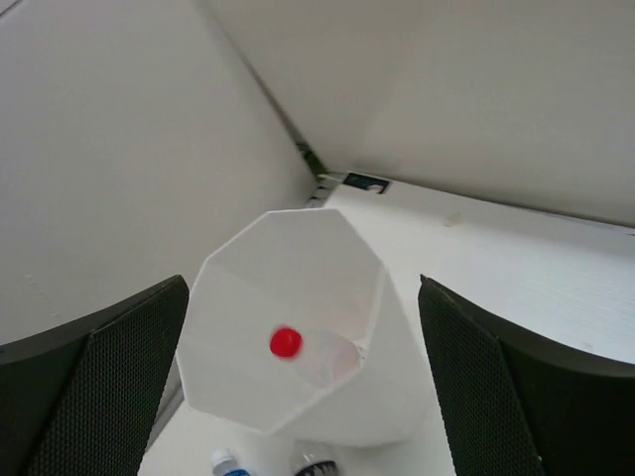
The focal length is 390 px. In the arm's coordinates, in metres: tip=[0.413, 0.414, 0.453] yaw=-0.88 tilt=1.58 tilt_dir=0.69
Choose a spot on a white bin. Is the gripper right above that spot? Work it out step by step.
White bin: at (299, 268)
Going straight down, the gripper lands at: (483, 470)
Offset right in the picture: about -0.129 m
Offset up in the picture: about 0.187 m
Picture right, in the arm's axes = (cos(yaw), sin(yaw)) = (cos(-0.88), sin(-0.88)) = (0.637, -0.771)
Picture up, in the arm's axes = (-sin(yaw), cos(yaw)) = (0.771, 0.637)
Move = offset right * picture right + offset up * picture up = -0.129 * (0.637, -0.771) + 0.187 * (0.771, 0.637) = (0.062, 0.219) m
New position = tip + move = (0.413, 0.414) + (0.062, 0.219) = (0.475, 0.633) m
Distance to move = sqrt(0.062^2 + 0.219^2) = 0.228 m
Lined up (within 0.02 m)? 0.228 >= 0.02, so no
